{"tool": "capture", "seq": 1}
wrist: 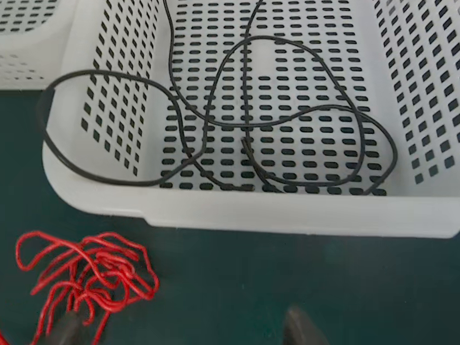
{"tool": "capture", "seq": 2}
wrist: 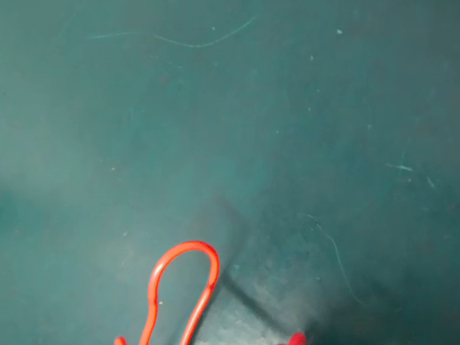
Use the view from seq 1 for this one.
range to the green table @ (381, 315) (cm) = 27
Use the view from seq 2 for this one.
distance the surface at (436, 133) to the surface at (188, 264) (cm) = 11
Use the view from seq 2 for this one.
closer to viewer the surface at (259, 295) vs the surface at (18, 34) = surface at (259, 295)
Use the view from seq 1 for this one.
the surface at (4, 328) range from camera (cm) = 26
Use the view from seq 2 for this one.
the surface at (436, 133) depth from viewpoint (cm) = 11
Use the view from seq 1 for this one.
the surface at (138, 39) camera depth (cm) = 29
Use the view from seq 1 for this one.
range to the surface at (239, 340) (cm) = 26
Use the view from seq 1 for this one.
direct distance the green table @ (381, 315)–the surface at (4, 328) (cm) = 25
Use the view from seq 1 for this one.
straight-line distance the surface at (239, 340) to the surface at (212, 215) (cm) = 11
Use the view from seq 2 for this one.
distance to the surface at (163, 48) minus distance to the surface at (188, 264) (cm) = 4
